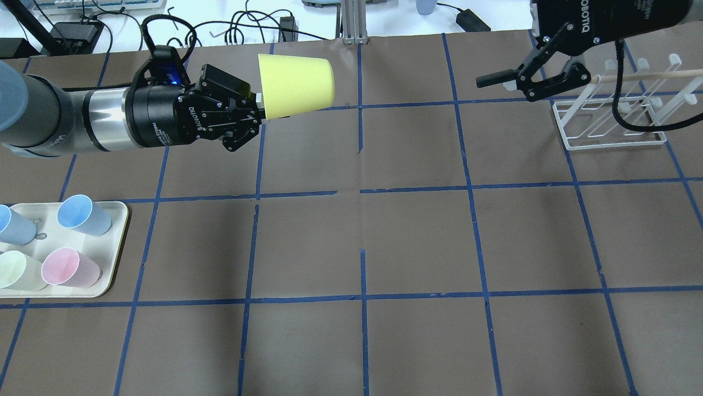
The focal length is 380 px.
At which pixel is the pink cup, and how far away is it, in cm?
(63, 266), 80.7 cm
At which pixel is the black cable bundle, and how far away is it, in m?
(287, 29), 1.190 m
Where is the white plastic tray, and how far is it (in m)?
(50, 234), 0.877 m
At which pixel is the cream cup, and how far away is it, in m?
(18, 270), 0.790 m
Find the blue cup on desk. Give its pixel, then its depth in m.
(425, 7), 1.180 m
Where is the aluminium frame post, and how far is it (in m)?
(354, 26), 1.005 m
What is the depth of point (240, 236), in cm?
85.9
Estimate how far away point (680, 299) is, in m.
0.75
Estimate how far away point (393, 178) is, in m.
0.90
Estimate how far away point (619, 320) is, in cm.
74.2
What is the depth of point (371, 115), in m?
0.97
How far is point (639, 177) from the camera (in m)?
0.86
